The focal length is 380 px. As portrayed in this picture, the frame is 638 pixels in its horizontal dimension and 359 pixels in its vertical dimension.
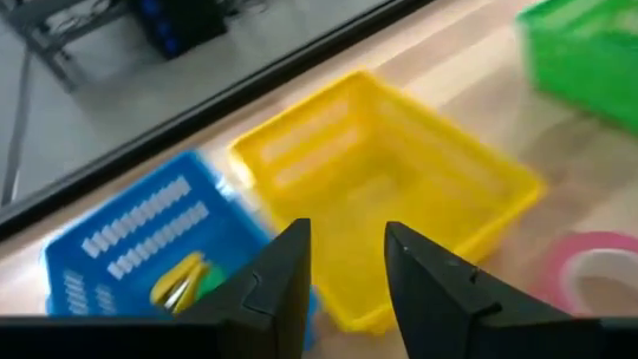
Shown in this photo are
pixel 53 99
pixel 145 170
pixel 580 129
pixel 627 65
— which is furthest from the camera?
pixel 53 99

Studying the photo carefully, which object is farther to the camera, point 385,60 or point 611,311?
point 385,60

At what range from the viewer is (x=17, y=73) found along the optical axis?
9.840ft

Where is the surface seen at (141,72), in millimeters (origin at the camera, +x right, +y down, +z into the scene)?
(-1198, -719, 2523)

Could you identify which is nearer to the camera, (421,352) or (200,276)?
(421,352)

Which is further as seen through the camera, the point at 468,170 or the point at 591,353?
the point at 468,170

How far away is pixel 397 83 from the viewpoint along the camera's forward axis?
13.54 inches

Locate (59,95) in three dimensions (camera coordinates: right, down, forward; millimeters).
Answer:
(-1821, -592, 2615)

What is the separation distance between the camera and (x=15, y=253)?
1.056ft

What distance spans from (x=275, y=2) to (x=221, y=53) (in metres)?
0.671

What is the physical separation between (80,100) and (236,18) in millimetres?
1201

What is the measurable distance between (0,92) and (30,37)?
31.07 inches

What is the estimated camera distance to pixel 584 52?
9.38 inches

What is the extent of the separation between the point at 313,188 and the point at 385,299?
0.099 m

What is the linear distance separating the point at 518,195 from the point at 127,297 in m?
0.248

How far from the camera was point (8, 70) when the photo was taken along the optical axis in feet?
10.096

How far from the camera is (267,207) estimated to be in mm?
208

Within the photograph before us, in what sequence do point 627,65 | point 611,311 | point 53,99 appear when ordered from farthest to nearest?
point 53,99 → point 627,65 → point 611,311

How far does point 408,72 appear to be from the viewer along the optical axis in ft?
1.150

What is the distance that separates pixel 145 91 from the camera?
2328mm

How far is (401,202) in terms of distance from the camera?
0.255m

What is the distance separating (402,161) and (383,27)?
0.206 m

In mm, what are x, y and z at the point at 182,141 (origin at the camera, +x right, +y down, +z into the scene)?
(-133, -37, 369)
